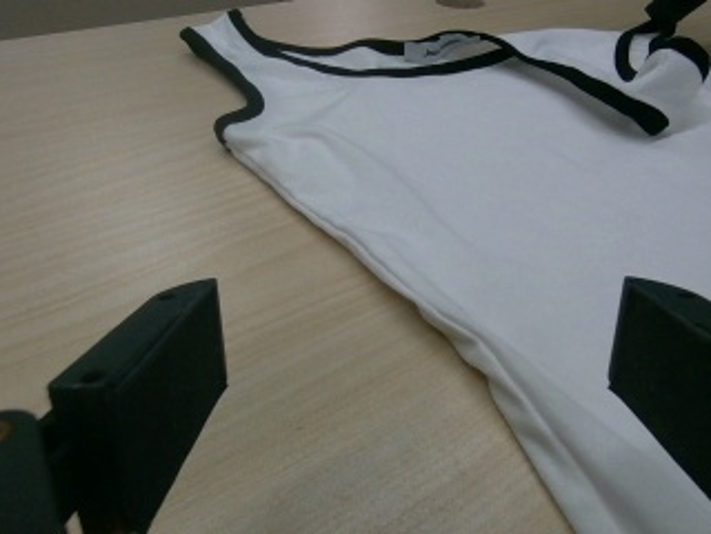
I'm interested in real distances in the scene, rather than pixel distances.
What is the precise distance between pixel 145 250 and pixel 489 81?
23.8 cm

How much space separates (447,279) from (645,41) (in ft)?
1.004

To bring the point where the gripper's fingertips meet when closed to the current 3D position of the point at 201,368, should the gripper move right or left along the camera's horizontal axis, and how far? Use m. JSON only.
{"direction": "left", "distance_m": 0.042}

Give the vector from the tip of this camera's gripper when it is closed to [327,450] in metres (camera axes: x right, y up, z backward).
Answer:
(-0.023, -0.041, -0.016)

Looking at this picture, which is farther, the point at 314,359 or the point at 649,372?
the point at 314,359

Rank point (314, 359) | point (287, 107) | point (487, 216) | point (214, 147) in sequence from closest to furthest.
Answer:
point (314, 359), point (487, 216), point (214, 147), point (287, 107)

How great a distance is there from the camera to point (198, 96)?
0.302 meters

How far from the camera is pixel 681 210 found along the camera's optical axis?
202 mm

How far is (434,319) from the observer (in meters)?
0.157

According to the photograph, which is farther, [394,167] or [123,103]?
[123,103]

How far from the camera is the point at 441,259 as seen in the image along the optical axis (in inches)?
7.02

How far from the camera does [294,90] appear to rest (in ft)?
0.974

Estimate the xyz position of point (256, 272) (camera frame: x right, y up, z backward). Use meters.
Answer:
(-0.036, -0.002, -0.182)

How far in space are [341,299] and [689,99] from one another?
23.6 cm

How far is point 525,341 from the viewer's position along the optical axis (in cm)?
15.1

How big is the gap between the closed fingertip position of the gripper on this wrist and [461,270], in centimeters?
6.6

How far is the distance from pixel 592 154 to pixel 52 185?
0.260 m

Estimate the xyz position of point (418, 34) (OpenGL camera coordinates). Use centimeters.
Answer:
(5.3, 19.2, -39.5)

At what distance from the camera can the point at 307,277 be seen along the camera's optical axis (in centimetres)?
17.9

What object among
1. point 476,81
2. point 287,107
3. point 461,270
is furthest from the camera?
point 476,81

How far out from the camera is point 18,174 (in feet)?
0.775

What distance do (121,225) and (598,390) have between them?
7.42 inches

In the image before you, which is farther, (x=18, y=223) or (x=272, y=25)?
(x=272, y=25)

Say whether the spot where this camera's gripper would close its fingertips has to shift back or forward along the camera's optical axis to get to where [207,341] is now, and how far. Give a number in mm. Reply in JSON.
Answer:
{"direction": "back", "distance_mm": 25}

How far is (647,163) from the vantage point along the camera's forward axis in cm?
23.1

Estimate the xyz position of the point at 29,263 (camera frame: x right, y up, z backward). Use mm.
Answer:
(-123, 1, -188)

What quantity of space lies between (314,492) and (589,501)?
0.068 meters
